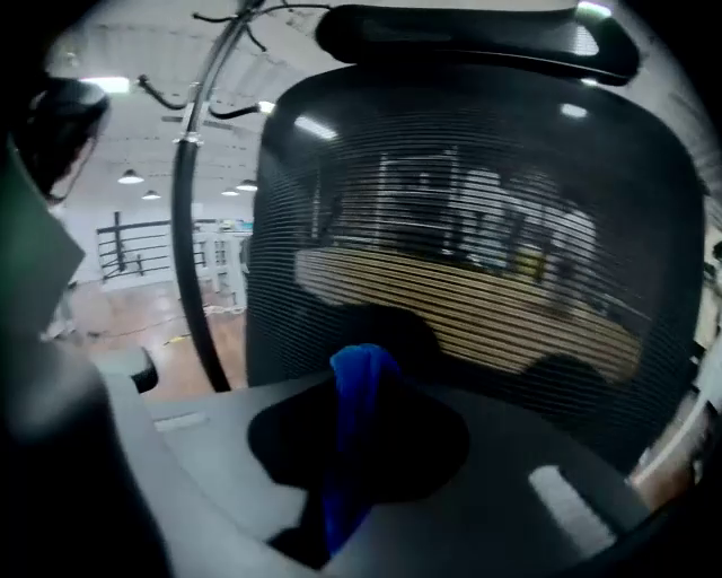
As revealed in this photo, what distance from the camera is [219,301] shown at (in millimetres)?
1587

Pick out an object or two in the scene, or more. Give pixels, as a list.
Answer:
- blue cloth (359, 412)
